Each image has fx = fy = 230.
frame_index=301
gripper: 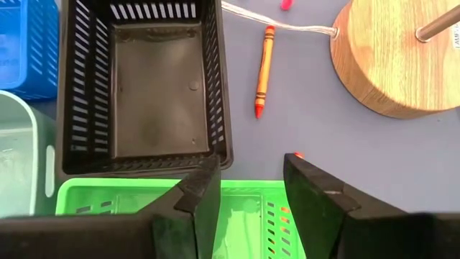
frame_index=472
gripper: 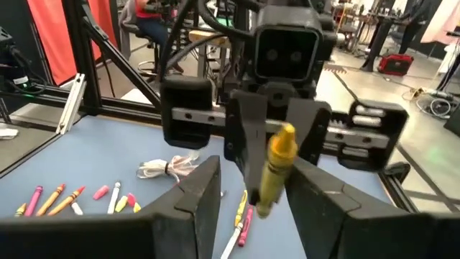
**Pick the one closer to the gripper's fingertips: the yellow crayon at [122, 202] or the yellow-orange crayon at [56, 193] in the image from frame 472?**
The yellow crayon.

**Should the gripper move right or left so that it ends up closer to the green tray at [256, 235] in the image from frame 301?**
Right.

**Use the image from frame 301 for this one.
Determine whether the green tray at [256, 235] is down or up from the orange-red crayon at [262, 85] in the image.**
Down.

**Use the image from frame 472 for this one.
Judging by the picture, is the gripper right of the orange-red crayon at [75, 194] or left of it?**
Right.

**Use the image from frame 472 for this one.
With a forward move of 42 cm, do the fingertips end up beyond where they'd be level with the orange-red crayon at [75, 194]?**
Yes.

